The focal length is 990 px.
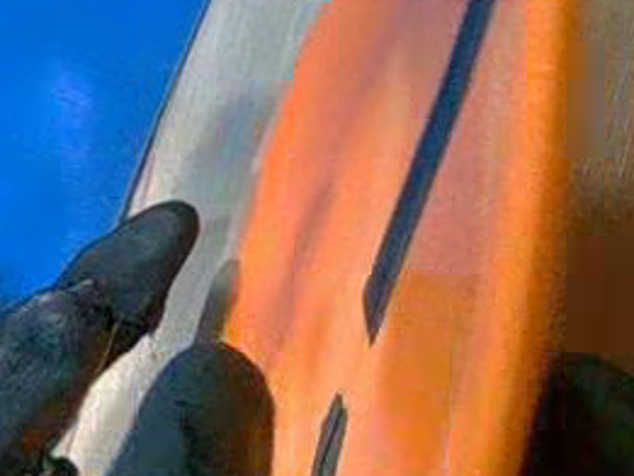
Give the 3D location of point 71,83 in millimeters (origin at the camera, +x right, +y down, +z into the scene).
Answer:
(-97, -61, 389)

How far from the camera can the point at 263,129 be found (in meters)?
0.31

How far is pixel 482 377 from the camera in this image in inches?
2.44

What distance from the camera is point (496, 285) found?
62mm

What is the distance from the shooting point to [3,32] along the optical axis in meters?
0.38

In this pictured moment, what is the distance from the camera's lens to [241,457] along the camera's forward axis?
0.251 ft

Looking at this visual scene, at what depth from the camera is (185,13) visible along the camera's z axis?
15.74 inches

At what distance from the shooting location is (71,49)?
0.39 m

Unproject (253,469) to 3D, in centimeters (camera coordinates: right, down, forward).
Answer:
(-0.5, 1.8, 7.6)

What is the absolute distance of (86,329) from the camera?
21.3 centimetres

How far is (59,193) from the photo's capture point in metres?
0.40

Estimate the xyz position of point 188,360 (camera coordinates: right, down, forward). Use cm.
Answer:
(-1.2, 1.1, 9.0)
